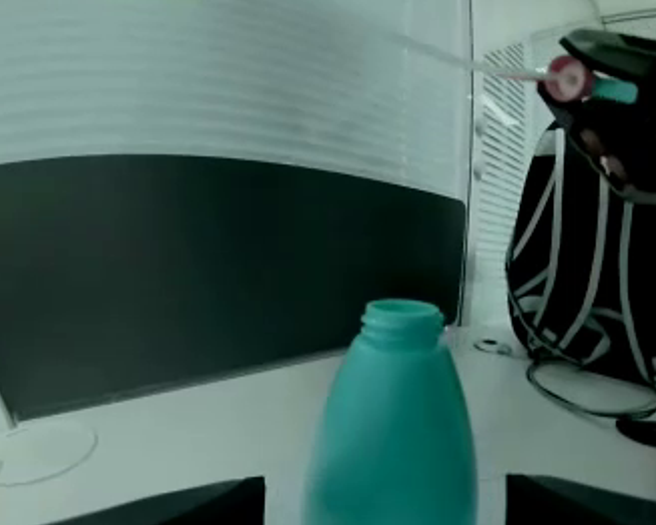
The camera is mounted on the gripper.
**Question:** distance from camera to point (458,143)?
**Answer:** 57.6 centimeters

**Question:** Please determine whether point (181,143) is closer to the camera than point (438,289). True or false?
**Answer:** true

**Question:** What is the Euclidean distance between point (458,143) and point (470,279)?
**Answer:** 28.4 centimeters

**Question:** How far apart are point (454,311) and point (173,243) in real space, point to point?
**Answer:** 47.8 centimeters

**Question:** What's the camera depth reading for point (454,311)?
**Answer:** 54.5 centimeters

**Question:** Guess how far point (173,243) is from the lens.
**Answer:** 31.7 centimeters

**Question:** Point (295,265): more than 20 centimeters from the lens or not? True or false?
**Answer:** true

